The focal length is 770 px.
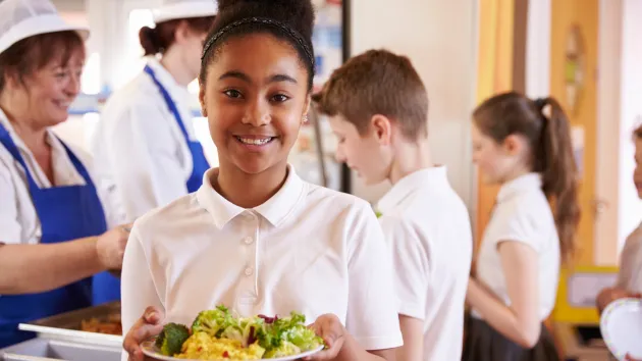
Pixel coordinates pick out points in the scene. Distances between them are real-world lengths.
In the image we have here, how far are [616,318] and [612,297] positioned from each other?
7.0 inches

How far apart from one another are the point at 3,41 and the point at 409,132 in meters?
0.90

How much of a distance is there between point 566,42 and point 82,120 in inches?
102

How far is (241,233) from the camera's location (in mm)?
1033

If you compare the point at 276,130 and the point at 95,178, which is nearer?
the point at 276,130

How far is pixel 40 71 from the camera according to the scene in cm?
176

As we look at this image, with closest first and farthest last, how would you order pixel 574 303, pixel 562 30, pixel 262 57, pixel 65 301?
pixel 262 57 < pixel 65 301 < pixel 574 303 < pixel 562 30

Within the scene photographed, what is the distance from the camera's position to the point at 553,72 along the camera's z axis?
411 cm

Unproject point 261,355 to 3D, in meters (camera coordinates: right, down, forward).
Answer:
(-0.06, 0.19, 0.83)

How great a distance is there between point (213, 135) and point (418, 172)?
0.58 m

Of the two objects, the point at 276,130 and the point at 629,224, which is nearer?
the point at 276,130

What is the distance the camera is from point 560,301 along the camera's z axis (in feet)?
10.3

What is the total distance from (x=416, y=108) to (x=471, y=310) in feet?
4.04

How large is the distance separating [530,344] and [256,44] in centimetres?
142

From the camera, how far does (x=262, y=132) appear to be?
38.4 inches

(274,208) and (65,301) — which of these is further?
(65,301)

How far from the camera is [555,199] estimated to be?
2.51 m

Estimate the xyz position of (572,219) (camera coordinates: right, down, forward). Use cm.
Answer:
(84, 13, 259)

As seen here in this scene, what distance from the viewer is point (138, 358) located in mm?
869

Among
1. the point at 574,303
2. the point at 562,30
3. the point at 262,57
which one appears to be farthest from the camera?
the point at 562,30

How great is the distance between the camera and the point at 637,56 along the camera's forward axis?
434 centimetres

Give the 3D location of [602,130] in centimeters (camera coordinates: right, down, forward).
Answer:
(158, -28, 434)

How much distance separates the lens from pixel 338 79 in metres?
1.56
